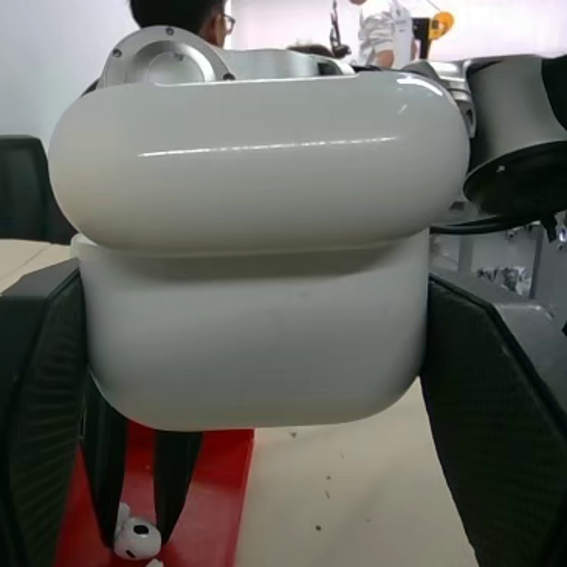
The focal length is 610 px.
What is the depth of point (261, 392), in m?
0.086
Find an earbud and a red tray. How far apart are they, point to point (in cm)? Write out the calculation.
Earbud: pixel (137, 535), depth ≈ 23.5 cm
Red tray: pixel (199, 556), depth ≈ 24.3 cm
Gap across the image ≈ 2.7 cm
Depth gap = 24.3 − 23.5 = 0.8 cm
Distance = √(gap across the image² + depth gap²) = √(2.7² + 0.8²) = 2.8 cm
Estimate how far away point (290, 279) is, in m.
0.083
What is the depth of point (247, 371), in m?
0.085
